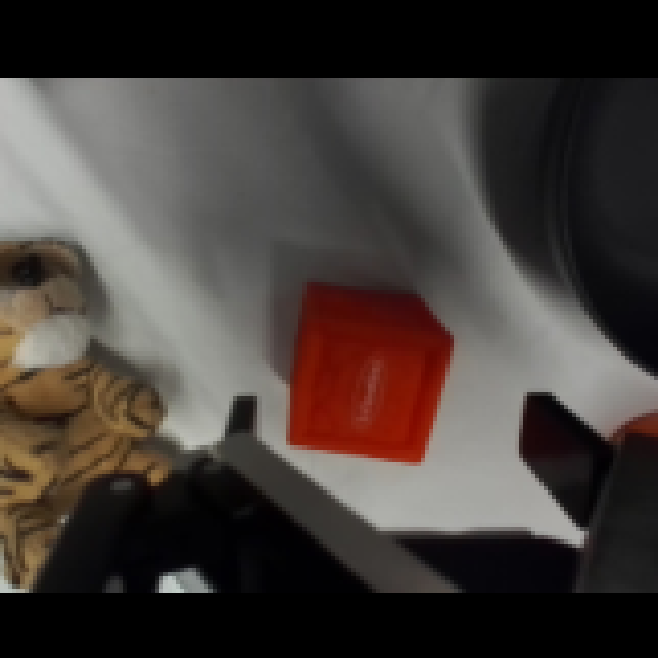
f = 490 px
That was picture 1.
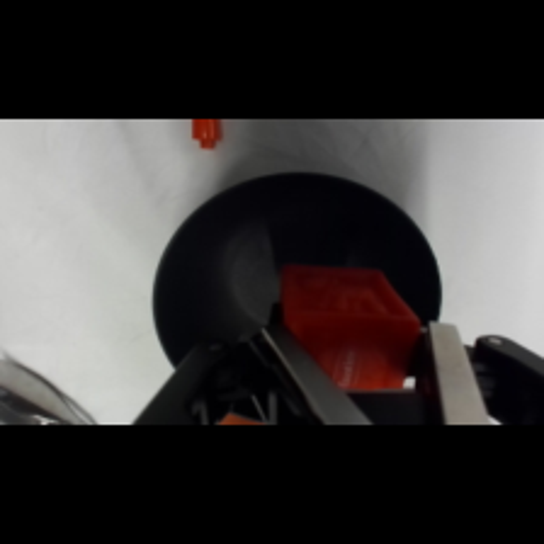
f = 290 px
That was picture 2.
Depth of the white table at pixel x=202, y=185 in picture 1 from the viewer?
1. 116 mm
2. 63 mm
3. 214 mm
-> 3
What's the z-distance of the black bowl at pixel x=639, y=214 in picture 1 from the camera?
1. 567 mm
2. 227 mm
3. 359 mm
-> 2
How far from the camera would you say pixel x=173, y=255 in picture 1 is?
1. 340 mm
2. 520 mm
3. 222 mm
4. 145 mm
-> 3
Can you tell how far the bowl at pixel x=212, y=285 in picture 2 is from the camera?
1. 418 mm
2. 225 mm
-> 2
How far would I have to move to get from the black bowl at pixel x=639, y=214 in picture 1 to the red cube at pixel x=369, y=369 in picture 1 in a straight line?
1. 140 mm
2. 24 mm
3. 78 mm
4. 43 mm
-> 1
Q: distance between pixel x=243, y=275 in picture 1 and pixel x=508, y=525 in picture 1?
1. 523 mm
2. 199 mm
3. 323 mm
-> 2
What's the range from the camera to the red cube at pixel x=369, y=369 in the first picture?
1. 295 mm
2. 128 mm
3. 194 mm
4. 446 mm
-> 3
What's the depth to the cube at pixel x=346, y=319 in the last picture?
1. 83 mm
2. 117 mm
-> 2
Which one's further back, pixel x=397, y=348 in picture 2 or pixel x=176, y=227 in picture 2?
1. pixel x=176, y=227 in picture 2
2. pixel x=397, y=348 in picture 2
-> 1
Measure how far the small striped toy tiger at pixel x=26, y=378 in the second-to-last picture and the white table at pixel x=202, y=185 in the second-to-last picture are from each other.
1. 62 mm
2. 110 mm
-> 2
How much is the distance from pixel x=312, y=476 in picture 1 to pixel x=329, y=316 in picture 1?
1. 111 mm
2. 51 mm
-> 1
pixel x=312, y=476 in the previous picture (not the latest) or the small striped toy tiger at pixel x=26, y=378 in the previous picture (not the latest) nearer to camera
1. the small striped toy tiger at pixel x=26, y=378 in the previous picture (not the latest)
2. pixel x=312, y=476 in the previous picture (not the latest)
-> 1
